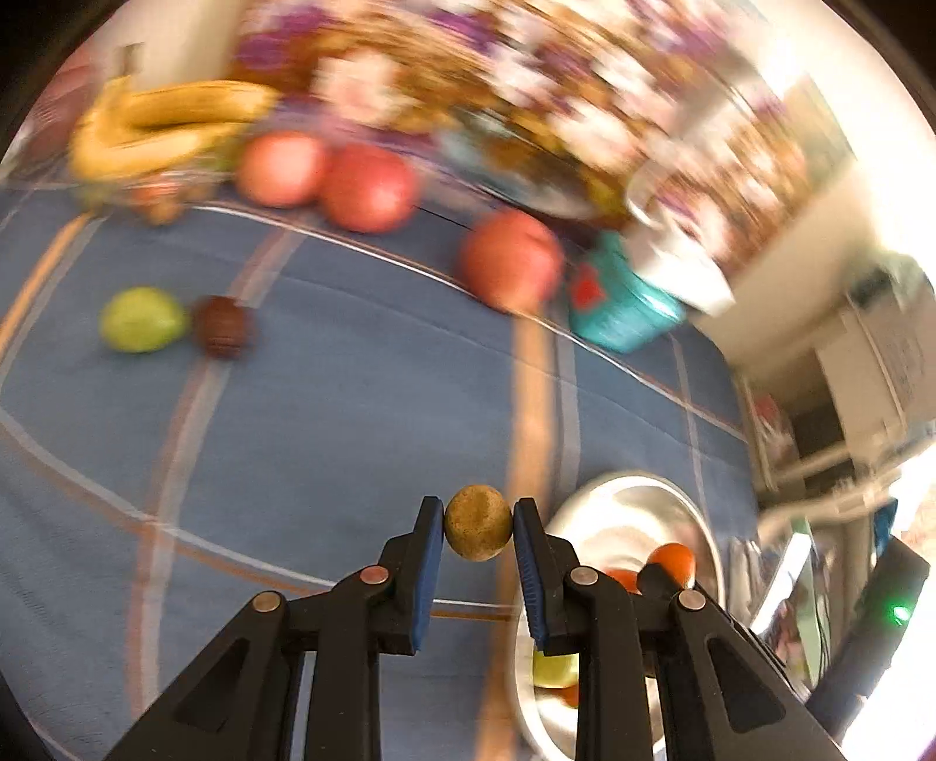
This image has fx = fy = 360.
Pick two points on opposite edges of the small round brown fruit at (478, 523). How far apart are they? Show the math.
Actual size ≈ 2.7 cm
Opposite edges: (478, 484), (478, 561)
Apparent size = 561 - 484 = 77 px
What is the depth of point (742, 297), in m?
0.40
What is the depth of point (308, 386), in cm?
18.8
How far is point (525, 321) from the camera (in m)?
0.28
